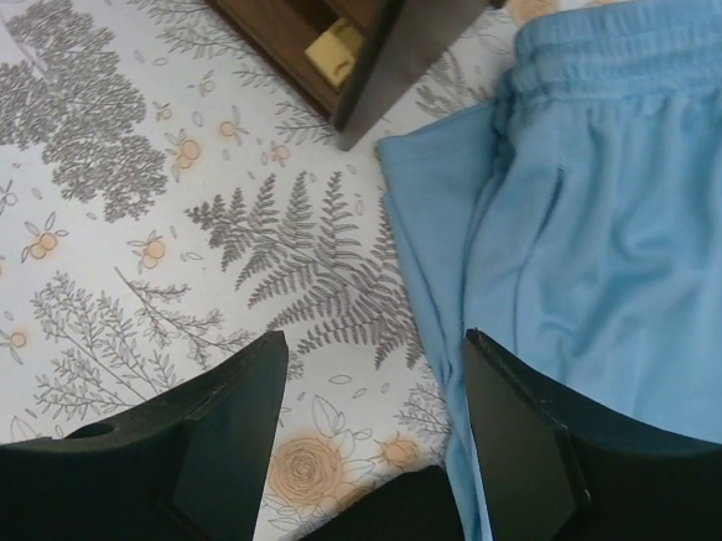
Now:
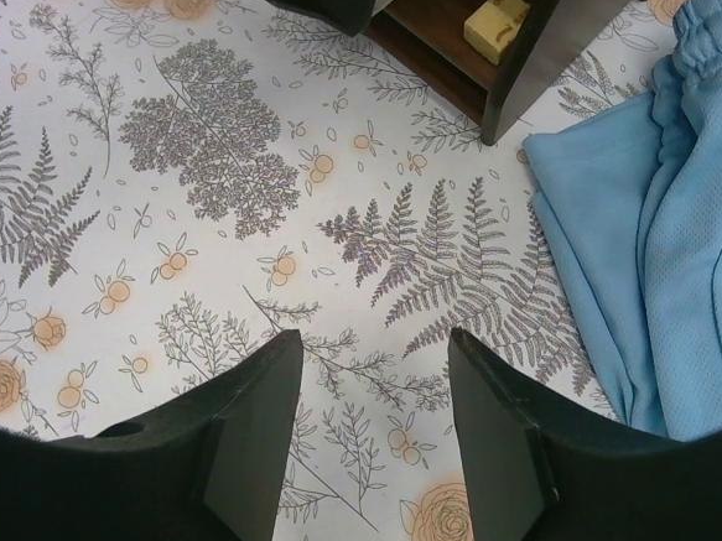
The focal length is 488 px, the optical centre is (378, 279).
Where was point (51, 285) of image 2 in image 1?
out of view
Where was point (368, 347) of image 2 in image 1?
[233, 325]
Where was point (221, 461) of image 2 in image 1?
on the gripper
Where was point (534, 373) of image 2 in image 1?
[375, 350]
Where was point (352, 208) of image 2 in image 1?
[218, 196]
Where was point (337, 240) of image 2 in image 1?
[204, 227]
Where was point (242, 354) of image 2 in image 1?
[117, 331]
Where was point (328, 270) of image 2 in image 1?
[196, 255]
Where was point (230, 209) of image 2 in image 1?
[98, 192]
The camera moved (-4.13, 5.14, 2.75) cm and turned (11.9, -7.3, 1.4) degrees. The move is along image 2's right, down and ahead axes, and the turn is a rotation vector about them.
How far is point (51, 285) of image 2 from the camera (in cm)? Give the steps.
Same point in image 1: out of view, so can't triangulate
Estimated depth ≈ 26.9 cm
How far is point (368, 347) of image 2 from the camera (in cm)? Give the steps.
Same point in image 1: (233, 325)
Lens distortion: small
Without the rotation = (233, 325) rotated by (-11.9, 7.3, -1.4) degrees = (297, 431)
Parallax in y = 431 − 347 = 84 px
Pixels from centre = 431 − 279 = 152 px
Depth = (focal length × move down − pixels from centre × move ahead) ÷ parallax = (488 × 5.14 − 152 × 2.75) ÷ 84 = (2508.32 − 418) ÷ 84 = 2090.32 ÷ 84 = 24.9 cm
